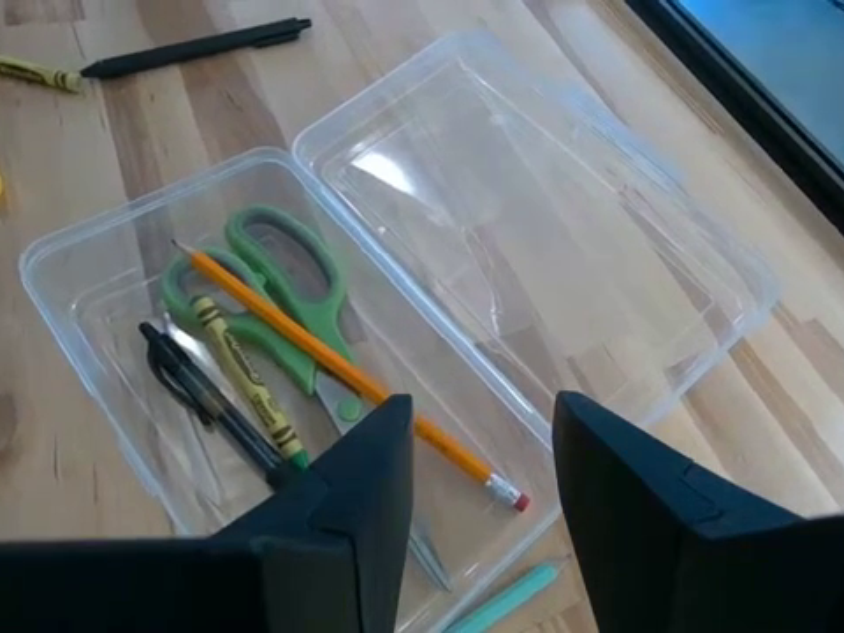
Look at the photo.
Quick check: if the gripper pushes 20 centimeters straight ahead, do the fingertips go beyond the dark pen near (189, 384)? Write 1 for yes and 0 for no.
1

In the frame, are the gripper jaws left or right of the dark pen near (189, 384)?
right

